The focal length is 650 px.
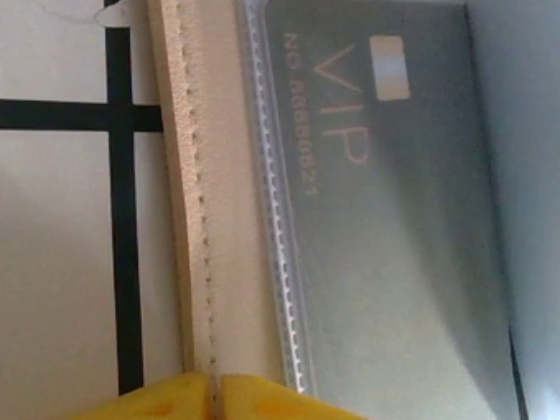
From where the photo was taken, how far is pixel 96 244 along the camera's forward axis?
87 mm

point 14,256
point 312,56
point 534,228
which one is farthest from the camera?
point 534,228

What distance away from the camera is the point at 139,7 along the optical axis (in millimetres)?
92

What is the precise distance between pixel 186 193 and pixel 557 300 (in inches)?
2.94

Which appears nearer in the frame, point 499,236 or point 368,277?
point 368,277

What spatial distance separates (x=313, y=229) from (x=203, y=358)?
0.03 m

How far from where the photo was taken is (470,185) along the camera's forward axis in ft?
0.41

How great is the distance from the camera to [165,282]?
3.71 inches

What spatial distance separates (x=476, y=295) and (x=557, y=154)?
2.9cm

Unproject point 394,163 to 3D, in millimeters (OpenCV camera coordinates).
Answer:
(19, -8, 113)

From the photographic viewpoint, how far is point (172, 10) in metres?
0.09

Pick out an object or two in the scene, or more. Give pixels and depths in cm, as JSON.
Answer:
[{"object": "grey VIP card", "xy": [386, 249], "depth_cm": 11.1}, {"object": "card holder", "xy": [180, 183], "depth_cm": 9.0}]

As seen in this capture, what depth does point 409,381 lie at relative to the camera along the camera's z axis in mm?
115

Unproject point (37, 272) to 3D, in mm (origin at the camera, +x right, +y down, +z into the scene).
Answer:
(-32, 8, 82)

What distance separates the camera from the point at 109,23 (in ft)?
0.29

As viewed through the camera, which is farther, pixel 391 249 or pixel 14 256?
pixel 391 249

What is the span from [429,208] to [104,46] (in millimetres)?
63

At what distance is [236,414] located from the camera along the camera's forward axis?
79 millimetres
